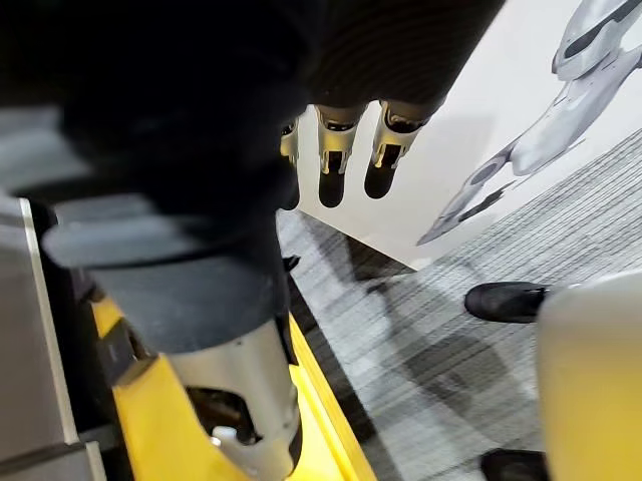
1. From the camera, how far is the point at 305,465? Round it.
45 centimeters
2. From where this photo was taken, how far away is the point at 446,76? Round it.
8 centimeters
3. What's the distance from my viewpoint to the point at 41,454? Round it.
68 centimeters
4. camera to the point at 274,352 distance pls
Round it.
9 centimeters
